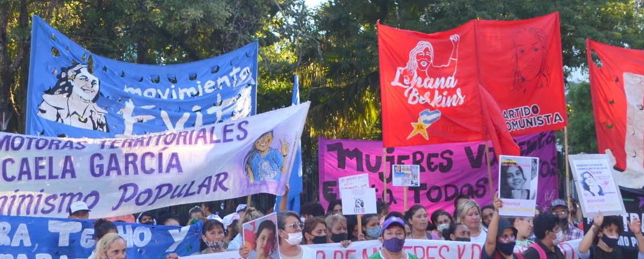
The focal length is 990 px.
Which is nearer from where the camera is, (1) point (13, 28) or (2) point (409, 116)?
(2) point (409, 116)

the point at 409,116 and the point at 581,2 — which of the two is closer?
the point at 409,116

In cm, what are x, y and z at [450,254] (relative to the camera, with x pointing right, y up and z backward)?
(109, -107, -843)

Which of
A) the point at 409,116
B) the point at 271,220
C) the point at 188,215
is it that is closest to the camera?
the point at 271,220

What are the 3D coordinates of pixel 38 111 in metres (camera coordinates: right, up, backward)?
(-3.24, 0.21, -11.17)

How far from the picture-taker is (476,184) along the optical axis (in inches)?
570

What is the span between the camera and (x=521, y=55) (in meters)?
11.1

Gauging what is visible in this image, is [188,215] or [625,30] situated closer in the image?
[188,215]

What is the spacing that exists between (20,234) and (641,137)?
5.94 meters

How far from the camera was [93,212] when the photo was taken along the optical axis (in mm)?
8243

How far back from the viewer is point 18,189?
824cm

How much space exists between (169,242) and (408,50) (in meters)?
3.77

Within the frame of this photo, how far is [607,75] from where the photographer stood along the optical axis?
10615 mm

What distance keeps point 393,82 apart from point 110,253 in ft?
17.3

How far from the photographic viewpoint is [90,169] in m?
8.31

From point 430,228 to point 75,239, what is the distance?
4.52 metres

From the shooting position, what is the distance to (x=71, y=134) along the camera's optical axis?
11.1 m

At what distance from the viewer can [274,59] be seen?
71.3 feet

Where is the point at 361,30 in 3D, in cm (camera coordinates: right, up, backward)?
(85, 218, -2197)

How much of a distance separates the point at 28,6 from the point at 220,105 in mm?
7945

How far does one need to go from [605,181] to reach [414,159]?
699 centimetres

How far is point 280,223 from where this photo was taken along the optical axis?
6.99 meters

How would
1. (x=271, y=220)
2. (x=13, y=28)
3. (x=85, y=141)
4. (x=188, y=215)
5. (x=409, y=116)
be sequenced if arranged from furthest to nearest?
(x=13, y=28) → (x=188, y=215) → (x=409, y=116) → (x=85, y=141) → (x=271, y=220)
